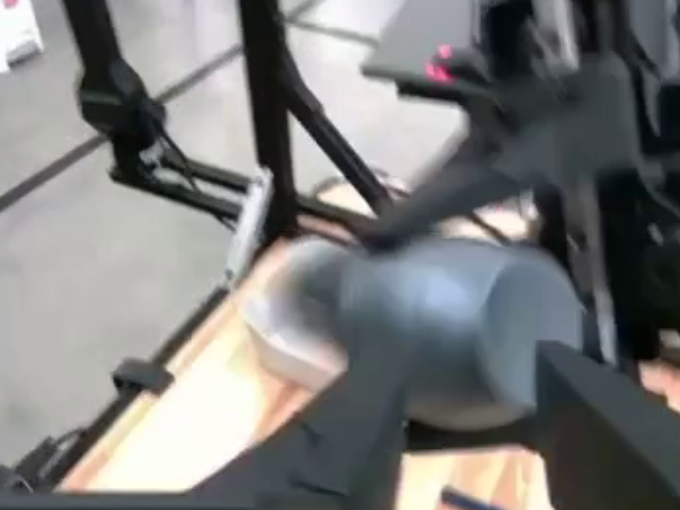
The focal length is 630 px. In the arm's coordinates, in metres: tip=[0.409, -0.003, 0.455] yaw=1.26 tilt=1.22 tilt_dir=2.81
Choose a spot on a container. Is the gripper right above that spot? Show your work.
Container: pixel (430, 325)
Spot straight below the gripper: (458, 427)
Gap right in the picture: about -0.005 m
Gap up in the picture: about 0.015 m
Picture right, in the arm's axes = (cos(yaw), sin(yaw)) = (cos(1.26), sin(1.26)) = (0.306, 0.952)
Picture up, in the arm's axes = (-sin(yaw), cos(yaw)) = (-0.952, 0.306)
Move = gap right * picture right + gap up * picture up = -0.005 * (0.306, 0.952) + 0.015 * (-0.952, 0.306) = (-0.016, 0.000) m
Target = tip + move = (0.409, -0.003) + (-0.016, 0.000) = (0.393, -0.003) m
Distance to move = sqrt((-0.016)^2 + 0.000^2) = 0.016 m
Lined up (within 0.02 m)? 0.016 < 0.02, so yes
